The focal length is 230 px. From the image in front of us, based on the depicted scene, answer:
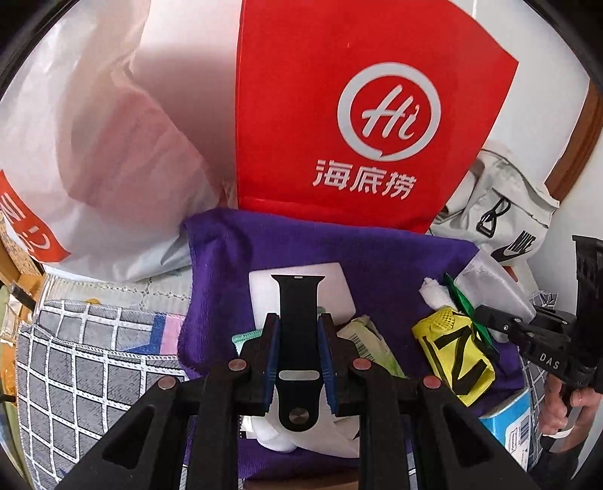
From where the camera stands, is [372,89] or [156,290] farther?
[156,290]

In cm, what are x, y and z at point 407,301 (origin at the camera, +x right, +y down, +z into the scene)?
(11.8, 4.3, 22.7)

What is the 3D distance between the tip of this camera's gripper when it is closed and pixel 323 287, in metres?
0.06

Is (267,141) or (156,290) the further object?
(156,290)

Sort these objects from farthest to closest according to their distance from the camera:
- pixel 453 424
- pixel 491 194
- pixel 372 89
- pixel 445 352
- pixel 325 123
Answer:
pixel 491 194
pixel 445 352
pixel 325 123
pixel 372 89
pixel 453 424

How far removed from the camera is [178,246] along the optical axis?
0.18 metres

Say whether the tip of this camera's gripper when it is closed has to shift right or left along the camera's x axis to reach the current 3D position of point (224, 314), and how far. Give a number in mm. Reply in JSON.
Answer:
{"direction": "left", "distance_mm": 55}

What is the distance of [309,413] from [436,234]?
0.31 meters

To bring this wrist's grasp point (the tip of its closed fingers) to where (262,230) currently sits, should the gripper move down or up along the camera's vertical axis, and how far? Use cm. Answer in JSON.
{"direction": "up", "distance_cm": 6.4}

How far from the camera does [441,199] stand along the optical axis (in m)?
0.21

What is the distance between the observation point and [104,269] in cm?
14.3

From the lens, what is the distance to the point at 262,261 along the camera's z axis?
0.21m

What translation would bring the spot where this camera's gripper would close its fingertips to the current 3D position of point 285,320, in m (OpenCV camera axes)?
(-0.006, -0.003, -0.006)

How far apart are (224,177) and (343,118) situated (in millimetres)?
129

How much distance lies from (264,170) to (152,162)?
0.299 feet

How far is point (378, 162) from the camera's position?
0.563 feet

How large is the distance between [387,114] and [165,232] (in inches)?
7.55

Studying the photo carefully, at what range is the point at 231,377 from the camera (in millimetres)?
71

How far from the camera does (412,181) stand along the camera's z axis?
188 mm

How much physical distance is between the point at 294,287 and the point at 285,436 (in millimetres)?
89

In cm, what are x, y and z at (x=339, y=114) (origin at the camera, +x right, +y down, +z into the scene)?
(2.9, -10.4, 13.8)

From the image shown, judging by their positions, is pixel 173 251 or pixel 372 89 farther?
pixel 173 251

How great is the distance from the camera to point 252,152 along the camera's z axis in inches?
6.52

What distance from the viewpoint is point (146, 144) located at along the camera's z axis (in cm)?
11.1

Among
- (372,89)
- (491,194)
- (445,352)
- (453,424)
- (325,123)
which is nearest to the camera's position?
(453,424)

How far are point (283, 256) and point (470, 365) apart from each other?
218mm

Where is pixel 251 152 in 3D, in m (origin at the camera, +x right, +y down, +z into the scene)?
(-0.036, -0.086, 0.165)
